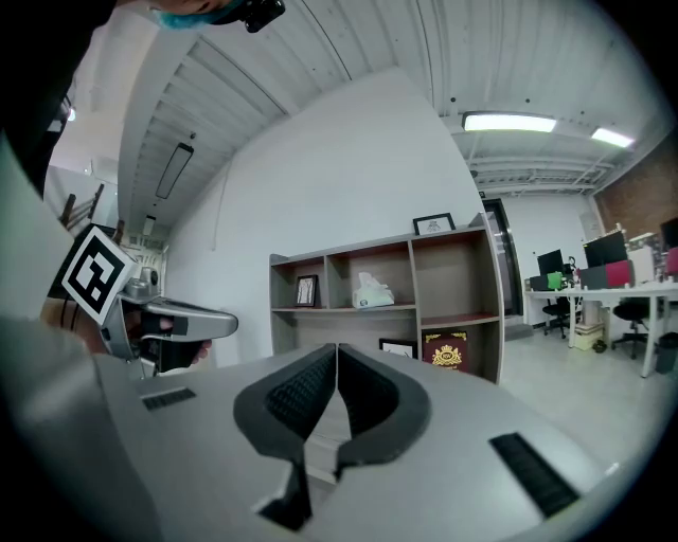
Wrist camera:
[request] Give me the range from the camera to the surface at (280, 247). Roughly is fine. Tell me briefly.
[reply] The depth is 36 inches.
[request] Which is farther away in this picture, the surface at (468, 301) or the surface at (396, 127)? Tell me briefly.
[reply] The surface at (396, 127) is more distant.
[request] What distance separates the surface at (211, 212) from the camera? Roughly is fine. Tell me briefly.
[reply] The surface at (211, 212) sits about 60 inches away.
[request] What depth would a depth sensor at the camera report for the surface at (239, 248)? Roughly is fine. Tell me briefly.
[reply] 44 inches, roughly.
[request] Is the camera more than 8.1 inches away from the surface at (477, 212)?
[reply] Yes.
[request] what is distance of the surface at (429, 238) to the camera
Roughly is fine. Tell me briefly.
[reply] 19 inches or so.
